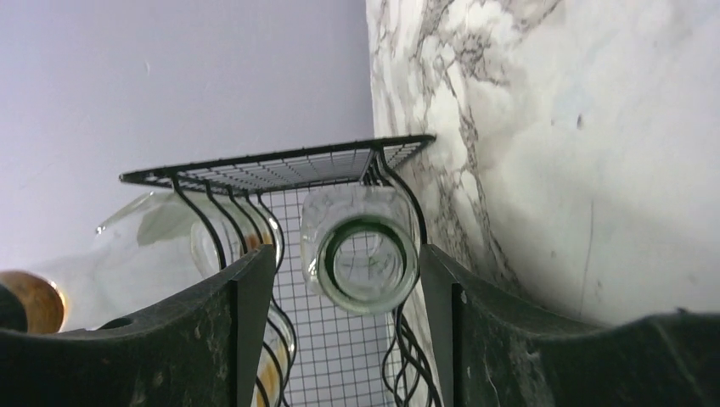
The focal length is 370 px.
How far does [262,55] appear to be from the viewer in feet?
1.41

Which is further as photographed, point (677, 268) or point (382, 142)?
point (382, 142)

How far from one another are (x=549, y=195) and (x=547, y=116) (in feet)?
0.06

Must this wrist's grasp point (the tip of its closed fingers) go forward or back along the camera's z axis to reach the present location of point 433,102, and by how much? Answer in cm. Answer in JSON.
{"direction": "forward", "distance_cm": 2.6}

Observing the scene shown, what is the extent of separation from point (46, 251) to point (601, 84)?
0.65m

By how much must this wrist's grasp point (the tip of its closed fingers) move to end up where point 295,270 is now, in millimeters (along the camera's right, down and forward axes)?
(-90, 75, 379)

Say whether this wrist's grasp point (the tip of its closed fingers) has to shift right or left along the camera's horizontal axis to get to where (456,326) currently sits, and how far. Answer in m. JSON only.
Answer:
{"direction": "right", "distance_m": 0.029}

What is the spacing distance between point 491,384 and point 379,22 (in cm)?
30.8

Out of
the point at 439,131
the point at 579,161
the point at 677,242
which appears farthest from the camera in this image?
the point at 439,131

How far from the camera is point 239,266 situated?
0.378 feet

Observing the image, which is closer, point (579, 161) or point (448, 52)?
point (579, 161)

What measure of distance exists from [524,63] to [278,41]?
39.3 cm

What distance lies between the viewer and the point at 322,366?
1.919ft

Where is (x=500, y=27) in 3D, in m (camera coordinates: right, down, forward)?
(0.039, -0.050, 0.102)

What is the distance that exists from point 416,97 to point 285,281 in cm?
39.8

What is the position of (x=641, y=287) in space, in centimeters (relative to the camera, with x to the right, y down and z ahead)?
(4.7, 1.4, 6.2)

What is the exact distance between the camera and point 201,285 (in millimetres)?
101

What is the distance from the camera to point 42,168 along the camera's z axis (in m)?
0.46

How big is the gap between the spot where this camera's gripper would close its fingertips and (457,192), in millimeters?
51

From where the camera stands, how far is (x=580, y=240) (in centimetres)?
7.7

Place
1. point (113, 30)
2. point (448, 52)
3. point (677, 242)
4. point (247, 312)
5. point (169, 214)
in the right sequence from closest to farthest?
point (677, 242)
point (247, 312)
point (448, 52)
point (169, 214)
point (113, 30)

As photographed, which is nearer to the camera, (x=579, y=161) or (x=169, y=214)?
(x=579, y=161)

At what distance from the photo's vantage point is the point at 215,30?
417mm

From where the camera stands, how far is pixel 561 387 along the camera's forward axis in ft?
0.17

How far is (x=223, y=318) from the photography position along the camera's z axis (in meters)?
0.09

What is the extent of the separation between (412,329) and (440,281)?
197 millimetres

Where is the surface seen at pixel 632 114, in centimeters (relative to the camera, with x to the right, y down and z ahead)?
(4.5, -1.5, 6.0)
